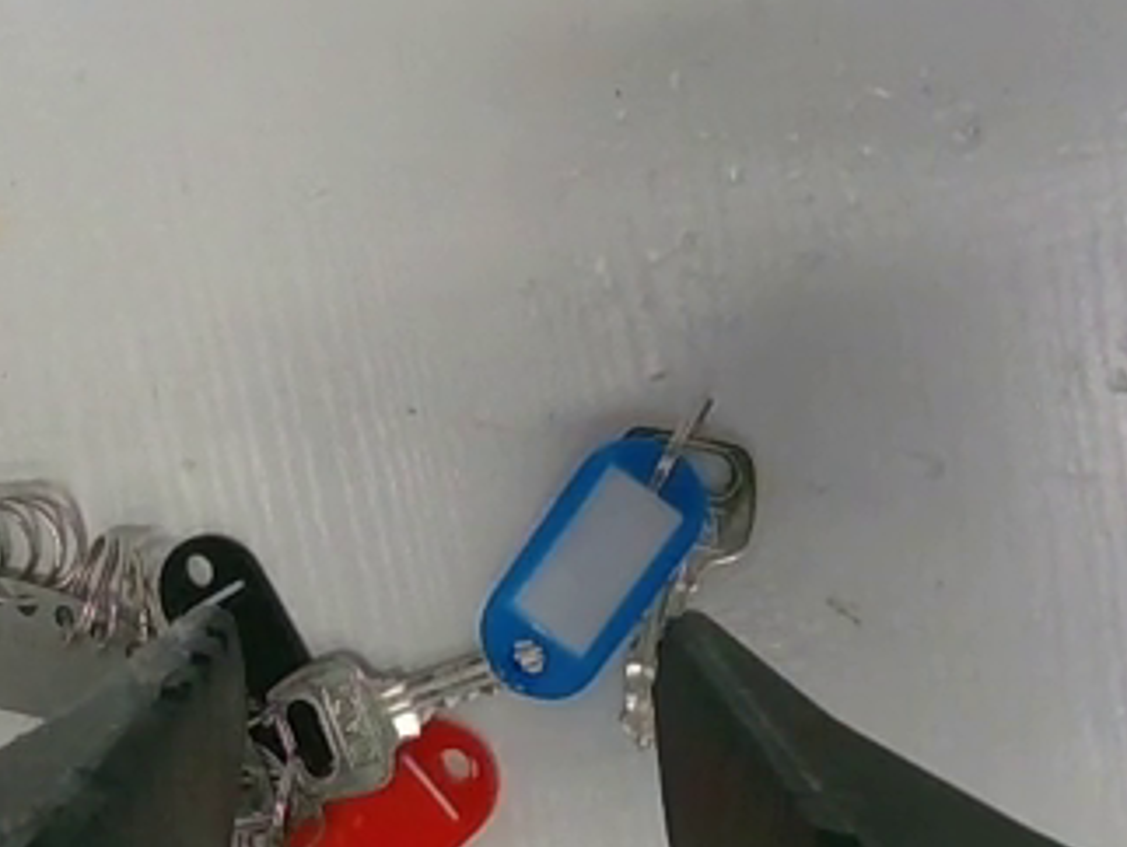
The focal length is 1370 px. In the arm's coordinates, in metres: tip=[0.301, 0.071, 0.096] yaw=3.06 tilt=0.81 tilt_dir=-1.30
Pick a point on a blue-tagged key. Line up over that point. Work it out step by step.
Blue-tagged key: at (624, 519)
Spot straight below the gripper: (615, 530)
Gap right in the image ≈ 0.002 m
Gap up in the image ≈ 0.002 m
Image right, in the arm's axes = (cos(yaw), sin(yaw)) = (cos(3.06), sin(3.06)) = (-0.997, 0.082)
Image up, in the arm's axes = (-sin(yaw), cos(yaw)) = (-0.082, -0.997)
Move = gap right × image right + gap up × image up = 0.002 × (-0.997, 0.082) + 0.002 × (-0.082, -0.997) = (-0.002, -0.002) m
Goal = tip + move = (0.301, 0.071) + (-0.002, -0.002) = (0.299, 0.069) m
Distance to move = √((-0.002)² + (-0.002)²) = 0.003 m
Lined up already (within 0.02 m)? 0.003 < 0.02, so yes
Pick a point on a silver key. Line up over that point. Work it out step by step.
Silver key: at (369, 712)
Spot straight below the gripper: (615, 530)
Gap right in the image ≈ -0.043 m
Gap up in the image ≈ -0.036 m
Image right, in the arm's axes = (cos(yaw), sin(yaw)) = (cos(3.06), sin(3.06)) = (-0.997, 0.082)
Image up, in the arm's axes = (-sin(yaw), cos(yaw)) = (-0.082, -0.997)
Move = gap right × image right + gap up × image up = -0.043 × (-0.997, 0.082) + (-0.036) × (-0.082, -0.997) = (0.046, 0.032) m
Goal = tip + move = (0.301, 0.071) + (0.046, 0.032) = (0.347, 0.103) m
Distance to move = √(0.046² + 0.032²) = 0.056 m
Lined up already (within 0.02 m)? 0.056 ≥ 0.02, so no
